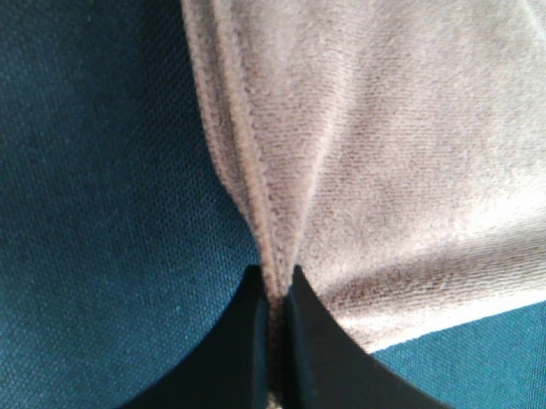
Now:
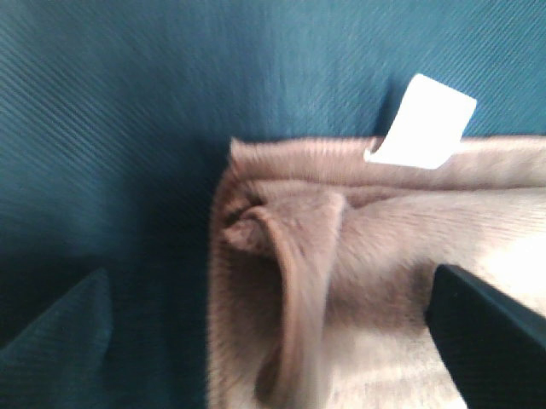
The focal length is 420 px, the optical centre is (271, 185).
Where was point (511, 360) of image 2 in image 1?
on the gripper
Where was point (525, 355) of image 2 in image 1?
on the gripper
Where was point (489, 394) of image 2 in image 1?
on the gripper
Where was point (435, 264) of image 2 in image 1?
moved
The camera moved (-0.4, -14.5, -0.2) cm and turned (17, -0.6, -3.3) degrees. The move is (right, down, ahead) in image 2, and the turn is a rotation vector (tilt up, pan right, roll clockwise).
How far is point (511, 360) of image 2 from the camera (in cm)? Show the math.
In image 1: it moves with the camera, so can't triangulate
Depth ≈ 8.6 cm
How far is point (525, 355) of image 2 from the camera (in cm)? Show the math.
In image 1: it moves with the camera, so can't triangulate
Depth ≈ 8.1 cm
